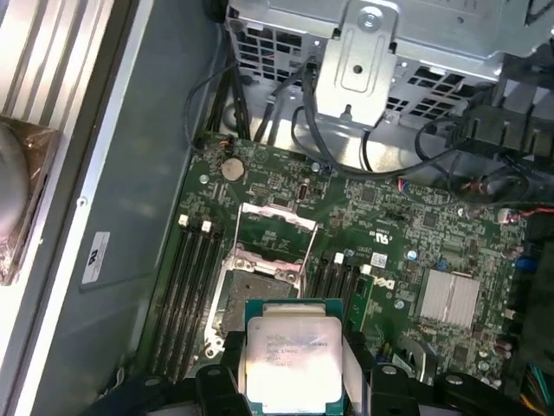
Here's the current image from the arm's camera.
In the real scene, the cpu cover at column 275, row 214 and the spot at column 454, row 324 are separated by 180mm, point to point.
The cpu cover at column 275, row 214 appears at a camera distance of 309mm.
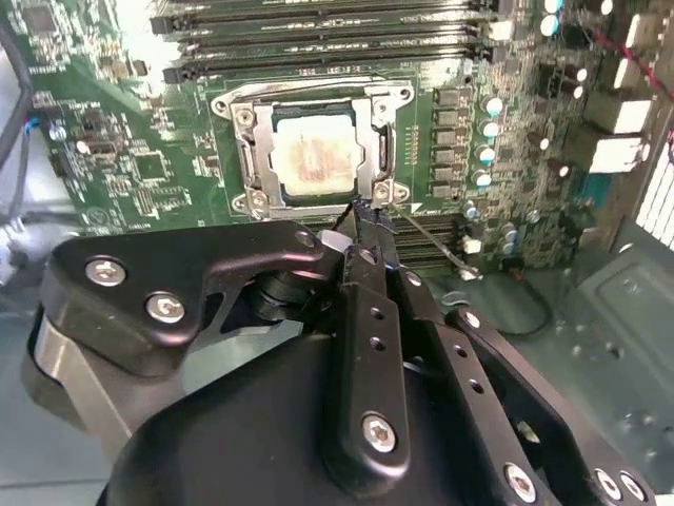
In the real scene, the spot at column 455, row 390 and the thin lever rod at column 433, row 238 are separated by 184mm, point to point.
The lowered cpu cover at column 244, row 149 appears at a camera distance of 218mm.
